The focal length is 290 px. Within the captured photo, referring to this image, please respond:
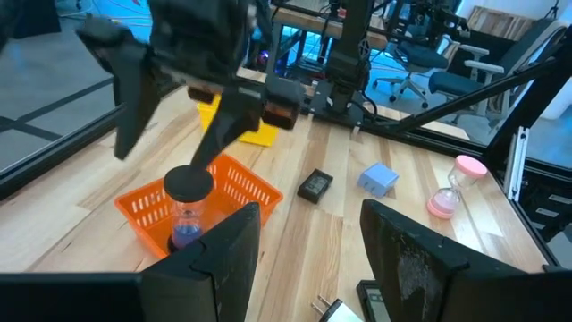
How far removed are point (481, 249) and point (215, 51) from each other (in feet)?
1.49

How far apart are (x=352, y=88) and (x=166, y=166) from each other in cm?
40.8

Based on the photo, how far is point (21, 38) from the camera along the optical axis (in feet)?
8.70

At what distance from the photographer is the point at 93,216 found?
341mm

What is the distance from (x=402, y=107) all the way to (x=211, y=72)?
10.193ft

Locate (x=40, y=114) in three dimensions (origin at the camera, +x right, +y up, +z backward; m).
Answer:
(-1.573, 0.317, -1.821)

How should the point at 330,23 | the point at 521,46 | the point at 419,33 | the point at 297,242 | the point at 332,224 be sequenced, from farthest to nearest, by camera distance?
the point at 521,46, the point at 419,33, the point at 330,23, the point at 332,224, the point at 297,242

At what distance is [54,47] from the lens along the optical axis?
262.5cm

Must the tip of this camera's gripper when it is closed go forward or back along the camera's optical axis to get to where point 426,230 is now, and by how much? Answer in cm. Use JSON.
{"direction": "back", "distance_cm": 3.0}

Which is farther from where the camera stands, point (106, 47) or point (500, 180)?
point (500, 180)

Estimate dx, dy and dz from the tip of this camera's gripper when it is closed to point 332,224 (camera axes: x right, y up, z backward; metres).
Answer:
(0.052, -0.067, -0.300)

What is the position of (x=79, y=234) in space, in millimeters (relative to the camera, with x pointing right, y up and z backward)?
(-232, -79, -319)

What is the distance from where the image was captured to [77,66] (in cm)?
242.9

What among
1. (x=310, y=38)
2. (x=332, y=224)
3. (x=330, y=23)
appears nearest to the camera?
(x=332, y=224)

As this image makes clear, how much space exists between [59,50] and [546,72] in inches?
134.36

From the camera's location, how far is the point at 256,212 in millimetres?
95

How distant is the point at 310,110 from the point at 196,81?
0.44 metres

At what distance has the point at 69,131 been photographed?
174.4cm

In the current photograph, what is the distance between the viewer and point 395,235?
80 mm

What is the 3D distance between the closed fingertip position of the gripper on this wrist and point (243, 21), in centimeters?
17.2

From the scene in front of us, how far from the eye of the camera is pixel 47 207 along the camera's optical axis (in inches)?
13.31

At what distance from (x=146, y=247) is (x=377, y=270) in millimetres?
304

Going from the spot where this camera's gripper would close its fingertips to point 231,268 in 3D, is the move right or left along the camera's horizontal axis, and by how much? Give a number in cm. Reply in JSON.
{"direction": "left", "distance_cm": 2.3}

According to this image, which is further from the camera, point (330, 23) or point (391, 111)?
point (330, 23)

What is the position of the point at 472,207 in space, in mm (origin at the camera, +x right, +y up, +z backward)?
(329, -77, -511)

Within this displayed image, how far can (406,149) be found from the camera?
0.63 meters

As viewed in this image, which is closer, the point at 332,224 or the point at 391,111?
the point at 332,224
